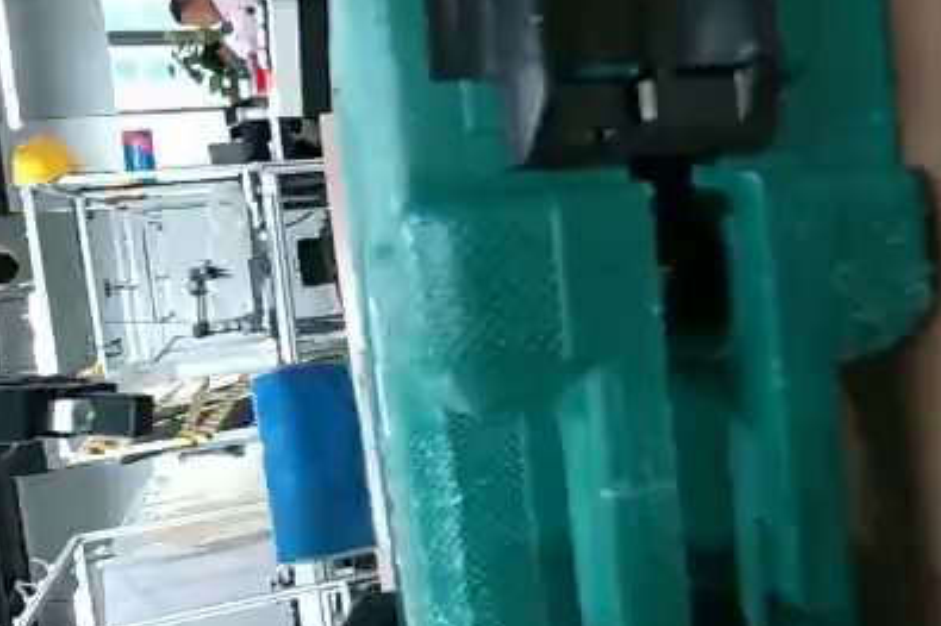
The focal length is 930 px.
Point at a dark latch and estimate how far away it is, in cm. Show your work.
Location: (618, 5)
Edge pixels: (430, 13), (773, 13)
Apparent span = 773 - 430 = 343 px
Actual span: about 5.1 cm
Depth = focal length * actual span / apparent span = 930 * 5.1 / 343 = 13.8 cm
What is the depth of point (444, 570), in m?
0.14
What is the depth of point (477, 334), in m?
0.13
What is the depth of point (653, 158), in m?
0.14
